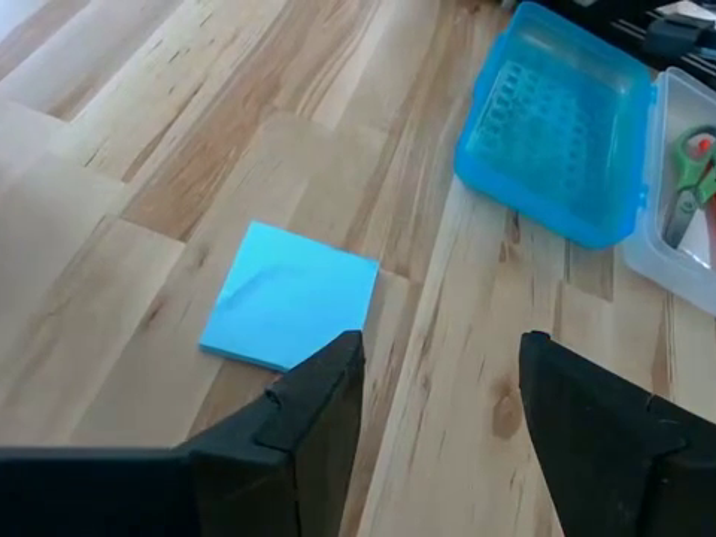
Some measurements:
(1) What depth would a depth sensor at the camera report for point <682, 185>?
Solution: 38.4 cm
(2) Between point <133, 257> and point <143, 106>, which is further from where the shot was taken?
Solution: point <143, 106>
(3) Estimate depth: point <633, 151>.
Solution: 36.3 cm
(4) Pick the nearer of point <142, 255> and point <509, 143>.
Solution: point <142, 255>
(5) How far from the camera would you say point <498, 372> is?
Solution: 27.9 cm
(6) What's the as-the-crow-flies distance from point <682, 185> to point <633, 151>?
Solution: 6.5 cm
